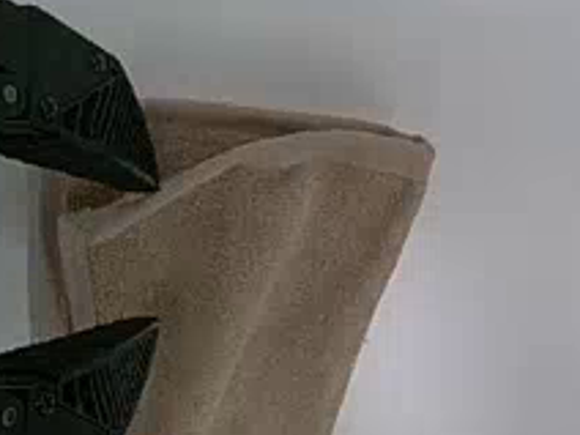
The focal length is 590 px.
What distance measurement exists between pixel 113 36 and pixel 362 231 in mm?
137

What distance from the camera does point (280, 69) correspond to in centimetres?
26.8

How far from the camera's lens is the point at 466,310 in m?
0.377

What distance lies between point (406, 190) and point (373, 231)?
0.026 metres

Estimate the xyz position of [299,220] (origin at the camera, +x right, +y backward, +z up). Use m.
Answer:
(0.005, -0.271, -0.002)

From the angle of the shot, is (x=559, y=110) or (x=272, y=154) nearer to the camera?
(x=272, y=154)

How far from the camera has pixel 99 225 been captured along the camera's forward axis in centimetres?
24.5

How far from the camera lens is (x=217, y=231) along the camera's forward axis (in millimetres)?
262

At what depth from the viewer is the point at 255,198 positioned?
259 millimetres

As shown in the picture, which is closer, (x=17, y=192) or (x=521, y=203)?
(x=17, y=192)

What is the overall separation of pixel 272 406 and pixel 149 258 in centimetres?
11.1

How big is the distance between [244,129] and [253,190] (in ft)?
0.083

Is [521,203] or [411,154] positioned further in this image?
[521,203]

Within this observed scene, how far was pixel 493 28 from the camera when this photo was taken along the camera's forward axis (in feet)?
0.962

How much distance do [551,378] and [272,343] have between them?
271mm

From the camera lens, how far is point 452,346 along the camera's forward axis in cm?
38.8

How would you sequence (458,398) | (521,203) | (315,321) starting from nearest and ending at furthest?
(315,321)
(521,203)
(458,398)

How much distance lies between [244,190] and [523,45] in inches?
6.61

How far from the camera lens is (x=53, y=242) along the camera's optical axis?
25.5 centimetres

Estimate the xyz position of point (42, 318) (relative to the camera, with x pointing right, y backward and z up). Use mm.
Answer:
(-107, -271, -45)

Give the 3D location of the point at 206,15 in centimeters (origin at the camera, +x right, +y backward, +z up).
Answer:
(-3.2, -24.9, 8.1)

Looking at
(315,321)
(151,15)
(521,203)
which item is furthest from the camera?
(521,203)

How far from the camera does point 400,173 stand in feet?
0.924
